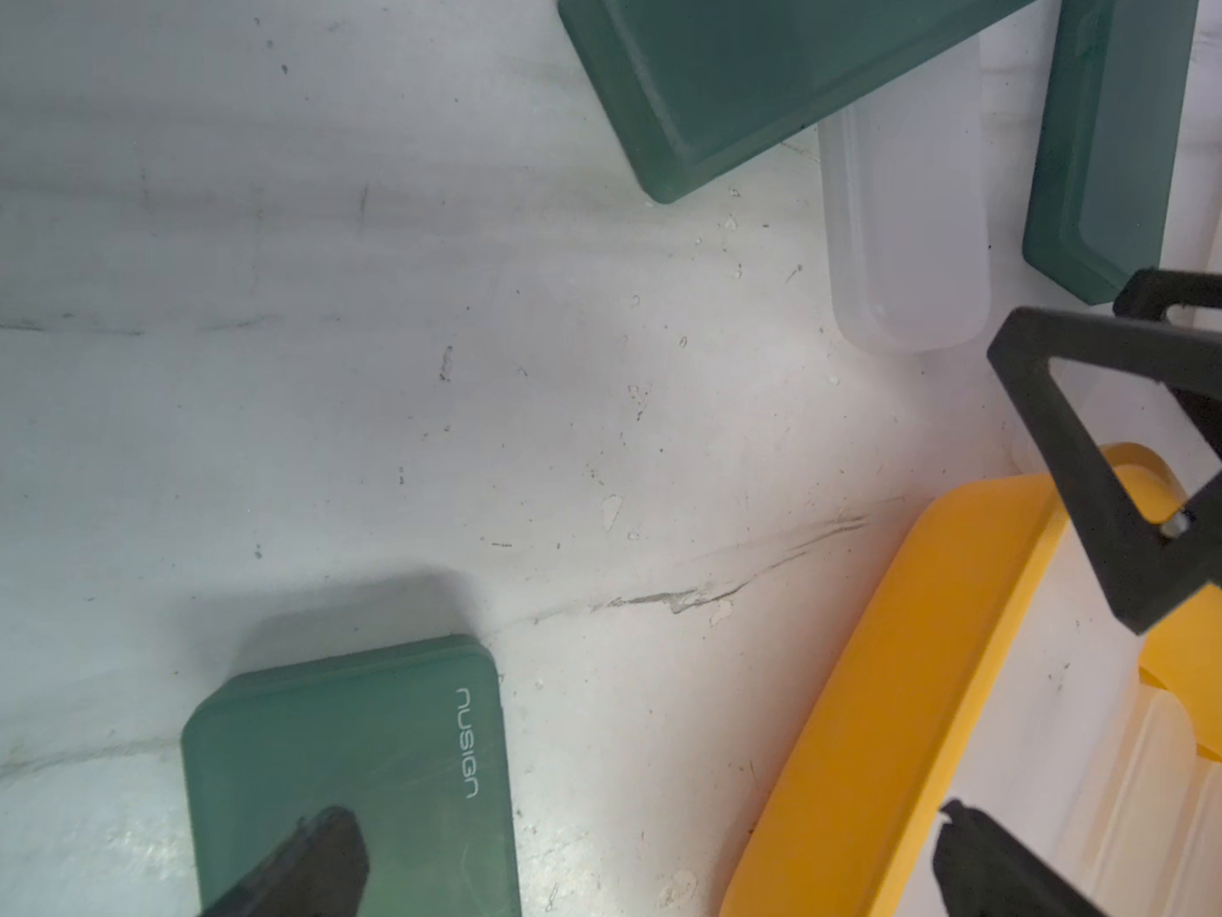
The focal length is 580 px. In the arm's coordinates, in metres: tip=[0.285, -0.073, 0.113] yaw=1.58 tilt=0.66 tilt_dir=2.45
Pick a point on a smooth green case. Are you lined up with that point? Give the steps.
Smooth green case: at (439, 899)
Going straight down, the gripper lands at: (523, 690)
Offset right in the image ≈ -0.027 m
Offset up in the image ≈ -0.041 m
Image right, in the arm's axes = (cos(yaw), sin(yaw)) = (cos(1.58), sin(1.58)) = (-0.009, 1.000)
Image up, in the arm's axes = (-sin(yaw), cos(yaw)) = (-1.000, -0.009)
Move = offset right × image right + offset up × image up = -0.027 × (-0.009, 1.000) + (-0.041) × (-1.000, -0.009) = (0.041, -0.027) m
Target = tip + move = (0.285, -0.073) + (0.041, -0.027) = (0.326, -0.100) m
Length of the move = √(0.041² + (-0.027)²) = 0.049 m
Lined up (within 0.02 m)? 0.049 ≥ 0.02, so no
